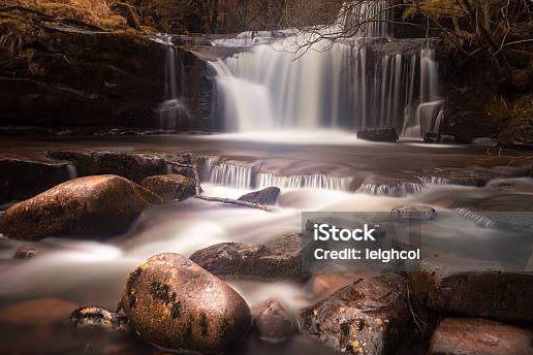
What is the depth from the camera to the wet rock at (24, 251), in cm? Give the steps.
Edge pixels: (14, 252), (38, 252)
Real span parallel to the image plane ~ 23.4 cm
Span in pixels = 38 - 14 = 24 px
Focal length ~ 390 px
Distance from the camera = focal length * real span / span in pixels = 390 * 23.4 / 24 = 380.2 cm
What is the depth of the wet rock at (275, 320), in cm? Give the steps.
Edge pixels: (275, 298), (275, 342)
Real span parallel to the image plane ~ 29.8 cm
Span in pixels = 342 - 298 = 44 px
Distance from the camera = focal length * real span / span in pixels = 390 * 29.8 / 44 = 264.1 cm
